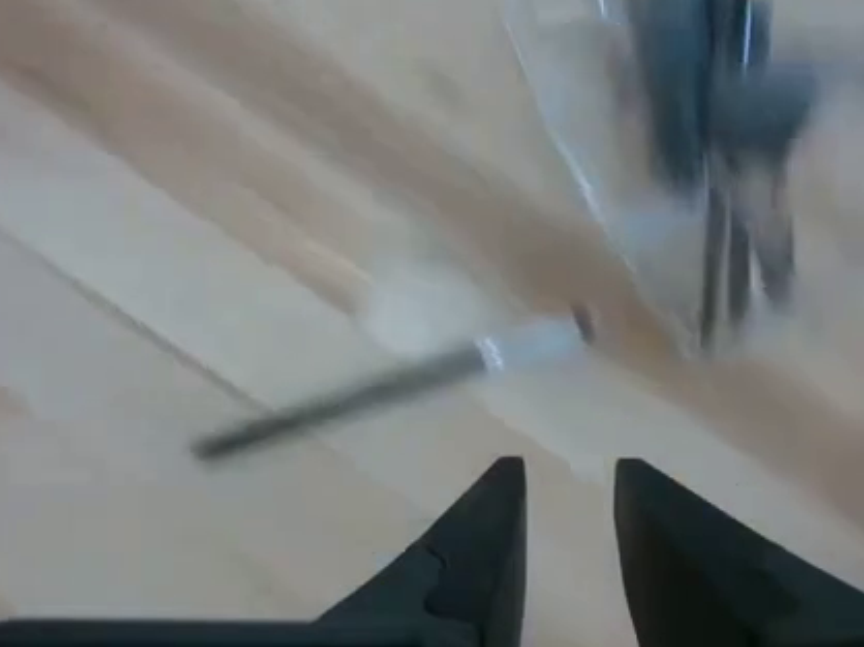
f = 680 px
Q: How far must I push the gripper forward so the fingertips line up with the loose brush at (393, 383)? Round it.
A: 5 inches
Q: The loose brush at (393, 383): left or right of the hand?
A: left
